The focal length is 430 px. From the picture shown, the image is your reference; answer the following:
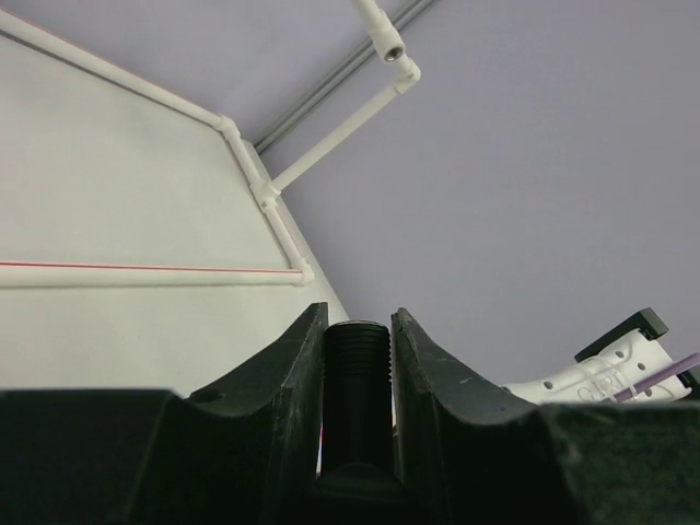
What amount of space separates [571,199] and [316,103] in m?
0.603

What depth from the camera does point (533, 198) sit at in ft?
2.658

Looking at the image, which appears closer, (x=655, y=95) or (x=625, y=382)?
(x=625, y=382)

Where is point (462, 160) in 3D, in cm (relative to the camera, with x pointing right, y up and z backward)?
(21.7, 21.0, -87.0)

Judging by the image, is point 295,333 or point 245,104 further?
point 245,104

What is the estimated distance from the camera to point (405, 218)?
914 millimetres

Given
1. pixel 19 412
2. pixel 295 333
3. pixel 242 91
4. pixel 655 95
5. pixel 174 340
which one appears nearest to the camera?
pixel 19 412

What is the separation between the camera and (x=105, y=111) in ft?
2.069

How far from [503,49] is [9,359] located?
0.915 m

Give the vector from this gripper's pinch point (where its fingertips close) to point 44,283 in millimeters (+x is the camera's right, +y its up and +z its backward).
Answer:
(-289, 0, -242)

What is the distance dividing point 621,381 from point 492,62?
0.706 meters

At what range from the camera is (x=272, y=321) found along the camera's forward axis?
0.671 meters

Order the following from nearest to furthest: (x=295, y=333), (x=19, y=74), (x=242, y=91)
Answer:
(x=295, y=333) < (x=19, y=74) < (x=242, y=91)

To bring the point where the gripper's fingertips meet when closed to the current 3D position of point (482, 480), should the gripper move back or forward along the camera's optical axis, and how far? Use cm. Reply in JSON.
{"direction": "back", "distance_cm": 10.2}

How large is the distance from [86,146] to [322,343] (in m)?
0.577

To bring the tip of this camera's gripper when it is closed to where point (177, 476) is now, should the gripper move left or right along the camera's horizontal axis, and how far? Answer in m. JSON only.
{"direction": "left", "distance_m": 0.017}

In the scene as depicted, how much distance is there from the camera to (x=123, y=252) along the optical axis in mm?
504

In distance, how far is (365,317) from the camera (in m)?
0.940

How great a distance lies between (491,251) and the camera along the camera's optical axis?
837 mm

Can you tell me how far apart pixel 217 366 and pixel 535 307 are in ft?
1.905

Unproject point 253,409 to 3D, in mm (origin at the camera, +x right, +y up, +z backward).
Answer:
(-15, -21, -62)

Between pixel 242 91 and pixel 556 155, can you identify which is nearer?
pixel 556 155

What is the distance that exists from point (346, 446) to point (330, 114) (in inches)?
38.27

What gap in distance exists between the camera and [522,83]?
828mm

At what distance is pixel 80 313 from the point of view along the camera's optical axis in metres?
0.413

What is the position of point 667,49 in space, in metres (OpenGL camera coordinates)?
(0.536, 0.367, -0.727)

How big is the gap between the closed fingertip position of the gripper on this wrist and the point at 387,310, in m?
0.778
